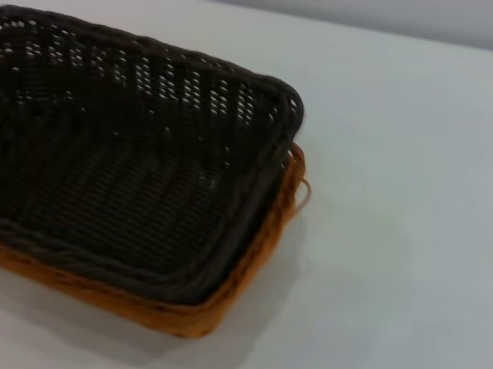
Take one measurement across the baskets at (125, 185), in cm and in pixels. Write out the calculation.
Physical size ≈ 23.2 cm
Opposite edges: (91, 304), (166, 44)
Size in pixels = √((166 - 91)² + (304 - 44)²) = 271 px
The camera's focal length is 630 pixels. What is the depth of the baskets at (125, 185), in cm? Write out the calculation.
Depth = focal length · physical size / size in pixels = 630 · 23.2 / 271 = 53.9 cm
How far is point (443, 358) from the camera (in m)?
0.527
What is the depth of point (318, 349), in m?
0.523
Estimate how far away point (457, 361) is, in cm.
52.7
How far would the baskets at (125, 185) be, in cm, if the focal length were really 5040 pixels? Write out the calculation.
Depth = focal length · physical size / size in pixels = 5040 · 23.2 / 271 = 431.5 cm
